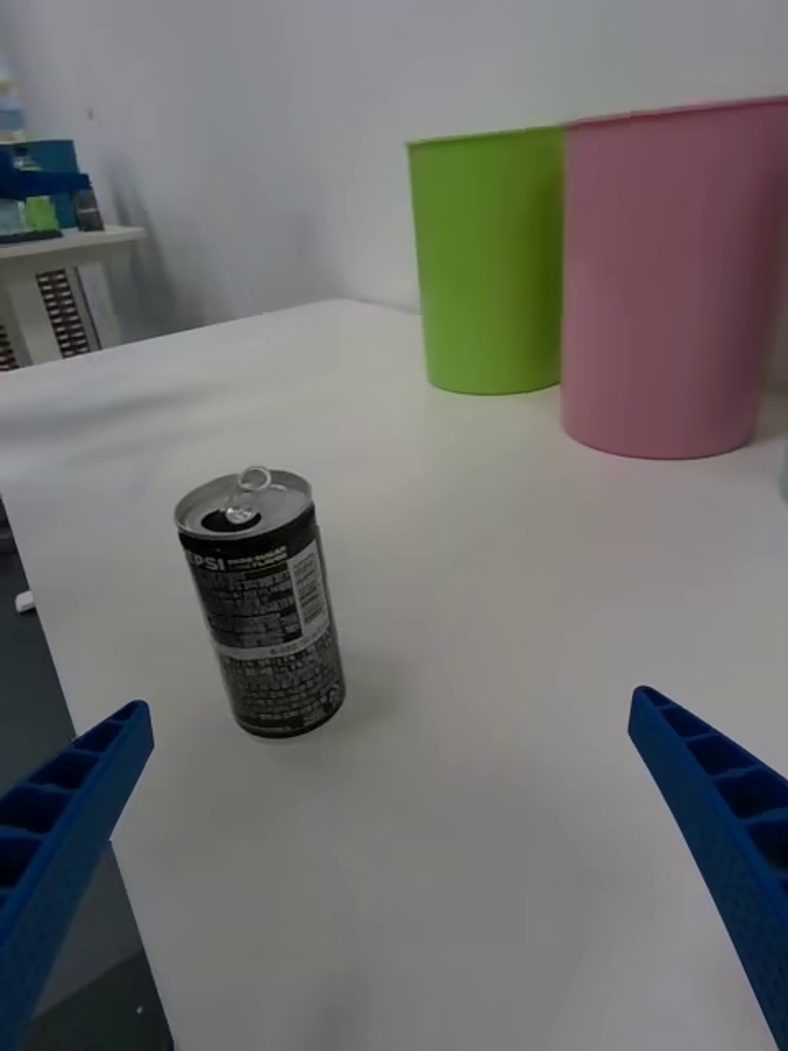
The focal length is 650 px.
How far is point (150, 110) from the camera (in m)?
1.513
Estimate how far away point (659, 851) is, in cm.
21.5
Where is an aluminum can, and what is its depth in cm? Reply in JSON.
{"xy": [265, 606], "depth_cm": 23.9}
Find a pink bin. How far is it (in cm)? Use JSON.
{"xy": [672, 278], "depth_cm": 41.0}
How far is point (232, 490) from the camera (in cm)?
25.3
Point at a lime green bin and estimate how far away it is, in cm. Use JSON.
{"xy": [488, 265], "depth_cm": 56.9}
